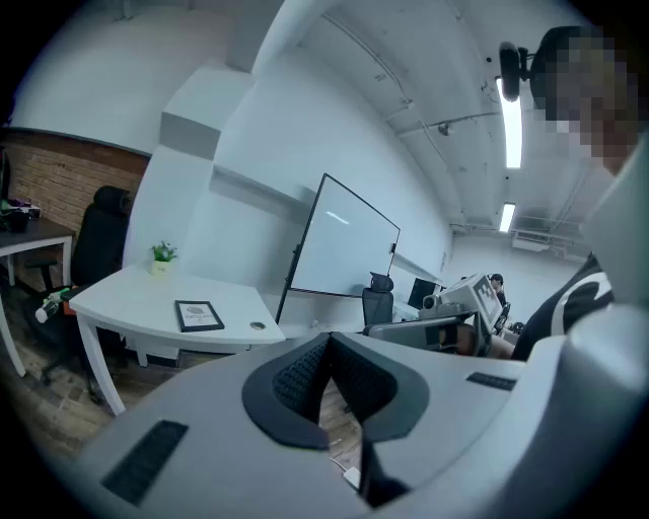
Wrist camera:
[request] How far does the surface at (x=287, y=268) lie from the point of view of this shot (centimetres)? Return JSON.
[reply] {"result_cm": 134.3}
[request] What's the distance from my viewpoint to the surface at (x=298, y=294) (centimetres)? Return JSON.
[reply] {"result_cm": 144.2}
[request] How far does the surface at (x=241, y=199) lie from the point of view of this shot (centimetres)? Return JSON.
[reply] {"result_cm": 103.4}
